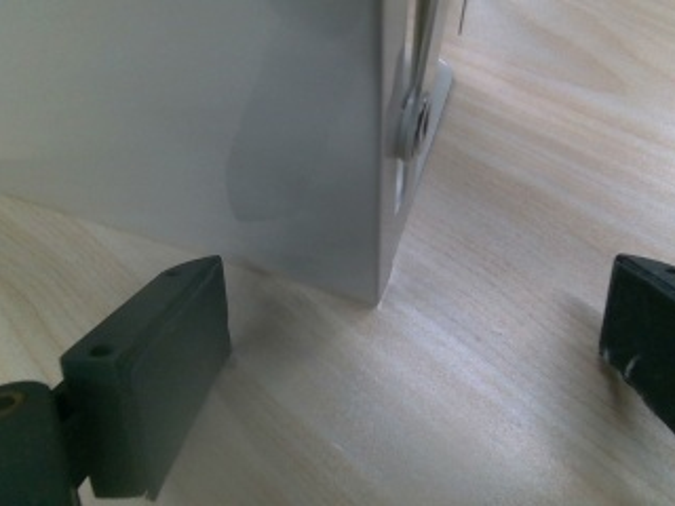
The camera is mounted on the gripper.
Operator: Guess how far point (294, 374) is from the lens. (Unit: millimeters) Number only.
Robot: 102
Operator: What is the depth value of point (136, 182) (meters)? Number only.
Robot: 0.095
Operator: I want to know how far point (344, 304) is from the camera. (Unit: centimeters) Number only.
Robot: 10.9
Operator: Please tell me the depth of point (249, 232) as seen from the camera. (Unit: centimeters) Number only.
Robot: 8.7
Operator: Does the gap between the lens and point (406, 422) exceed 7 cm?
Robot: Yes
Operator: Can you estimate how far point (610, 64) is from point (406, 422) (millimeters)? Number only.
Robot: 130
